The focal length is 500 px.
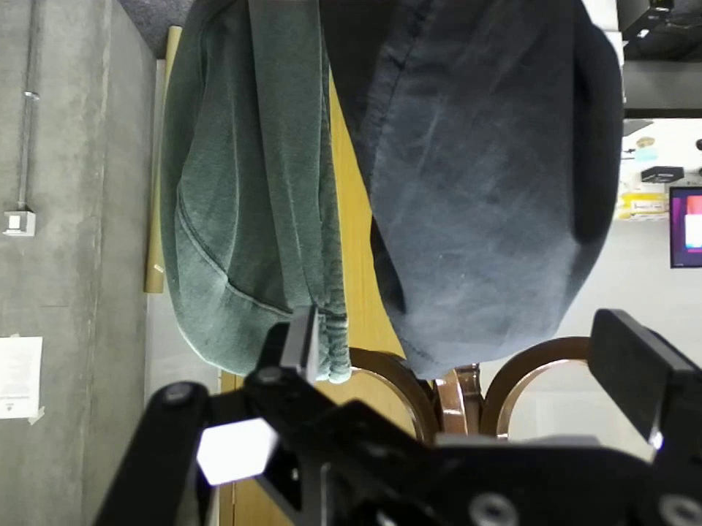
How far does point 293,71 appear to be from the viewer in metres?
0.38

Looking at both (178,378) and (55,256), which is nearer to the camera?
(55,256)

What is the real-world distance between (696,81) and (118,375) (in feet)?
10.44

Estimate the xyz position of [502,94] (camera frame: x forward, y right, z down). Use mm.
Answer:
(140, 42, -47)

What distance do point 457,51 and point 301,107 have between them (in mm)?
256

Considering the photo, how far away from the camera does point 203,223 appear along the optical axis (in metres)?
0.35

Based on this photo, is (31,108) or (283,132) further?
(31,108)

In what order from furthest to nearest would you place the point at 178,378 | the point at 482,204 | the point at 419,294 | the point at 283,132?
the point at 178,378 → the point at 283,132 → the point at 419,294 → the point at 482,204

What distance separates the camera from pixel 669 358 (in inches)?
4.89

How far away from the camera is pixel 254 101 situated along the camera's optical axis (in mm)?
398

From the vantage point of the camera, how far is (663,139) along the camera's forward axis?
1923mm

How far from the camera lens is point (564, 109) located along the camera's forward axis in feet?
0.45

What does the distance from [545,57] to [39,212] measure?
221.5 cm

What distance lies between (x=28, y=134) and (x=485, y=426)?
2201mm

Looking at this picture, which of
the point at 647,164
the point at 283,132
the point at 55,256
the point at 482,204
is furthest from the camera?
the point at 647,164

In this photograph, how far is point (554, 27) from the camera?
13.3 cm

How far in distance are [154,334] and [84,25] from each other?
138.2cm

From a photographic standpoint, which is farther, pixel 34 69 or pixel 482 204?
pixel 34 69

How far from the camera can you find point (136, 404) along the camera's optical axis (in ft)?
7.52

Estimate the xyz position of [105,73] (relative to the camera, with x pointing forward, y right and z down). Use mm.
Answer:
(2031, -993, -769)

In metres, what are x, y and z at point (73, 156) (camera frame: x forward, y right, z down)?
(1.982, -1.096, -0.420)

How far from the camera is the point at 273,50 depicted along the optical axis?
0.38 m

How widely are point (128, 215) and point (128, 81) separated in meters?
0.60
